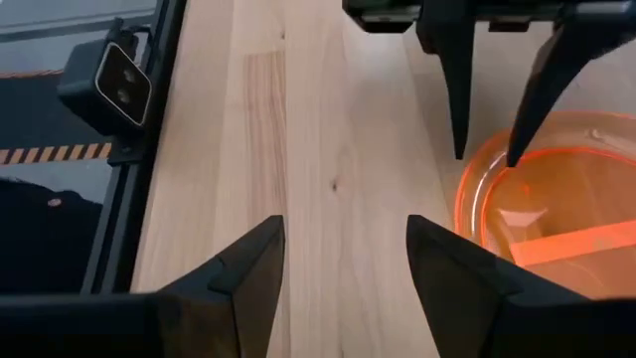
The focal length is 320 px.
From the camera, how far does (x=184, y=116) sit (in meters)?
0.241

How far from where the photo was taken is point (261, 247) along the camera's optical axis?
0.079 meters

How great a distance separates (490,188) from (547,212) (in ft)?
0.102

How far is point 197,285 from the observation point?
0.201ft

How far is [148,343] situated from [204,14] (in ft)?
1.039

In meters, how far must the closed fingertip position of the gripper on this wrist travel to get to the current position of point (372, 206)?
0.085

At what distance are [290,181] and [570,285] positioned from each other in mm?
159

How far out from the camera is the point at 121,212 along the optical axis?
0.205 metres

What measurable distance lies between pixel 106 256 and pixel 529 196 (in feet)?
0.824

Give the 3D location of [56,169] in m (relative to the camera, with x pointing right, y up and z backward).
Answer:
(-0.189, 0.008, -0.231)

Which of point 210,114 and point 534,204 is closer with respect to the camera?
point 534,204

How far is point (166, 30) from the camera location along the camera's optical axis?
0.279m

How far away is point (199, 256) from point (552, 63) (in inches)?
8.14

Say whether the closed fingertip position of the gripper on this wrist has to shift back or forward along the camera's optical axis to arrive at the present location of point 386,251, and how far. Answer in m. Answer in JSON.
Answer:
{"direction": "forward", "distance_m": 0.070}

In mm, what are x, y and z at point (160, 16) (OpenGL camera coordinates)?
(-143, 148, -290)

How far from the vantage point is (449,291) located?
81mm

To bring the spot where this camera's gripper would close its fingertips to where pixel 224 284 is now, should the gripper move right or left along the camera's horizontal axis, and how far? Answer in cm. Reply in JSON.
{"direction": "left", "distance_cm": 2.9}

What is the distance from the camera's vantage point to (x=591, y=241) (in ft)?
0.550

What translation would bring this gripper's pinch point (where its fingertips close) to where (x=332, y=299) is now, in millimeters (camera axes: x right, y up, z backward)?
(-3, -44, -62)

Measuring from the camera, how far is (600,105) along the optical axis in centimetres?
20.2

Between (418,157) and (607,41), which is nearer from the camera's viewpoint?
(607,41)

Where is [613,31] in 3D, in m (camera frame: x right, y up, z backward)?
(0.123, 0.062, -0.135)

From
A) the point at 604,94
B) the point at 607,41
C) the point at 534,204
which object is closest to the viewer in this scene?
the point at 607,41

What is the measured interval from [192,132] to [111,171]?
2.36 inches

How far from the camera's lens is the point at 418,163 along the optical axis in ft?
0.656

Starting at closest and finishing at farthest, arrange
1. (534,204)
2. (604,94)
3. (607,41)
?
(607,41) < (534,204) < (604,94)

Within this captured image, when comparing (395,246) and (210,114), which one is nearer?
(395,246)
